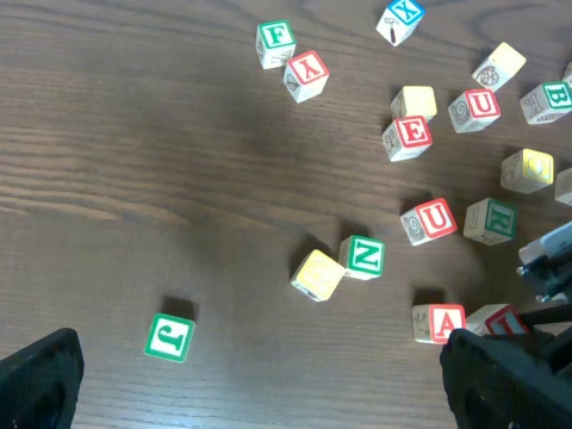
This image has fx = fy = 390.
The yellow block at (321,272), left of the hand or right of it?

Hmm, right.

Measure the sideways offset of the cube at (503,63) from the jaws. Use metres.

My estimate is 0.244 metres right.

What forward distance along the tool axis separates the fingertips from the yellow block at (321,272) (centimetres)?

The yellow block at (321,272): 18.6 centimetres.

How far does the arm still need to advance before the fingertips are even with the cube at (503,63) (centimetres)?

That'd be 34.0 centimetres.

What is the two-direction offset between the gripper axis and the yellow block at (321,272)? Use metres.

You'd move 0.049 metres right and 0.104 metres down.

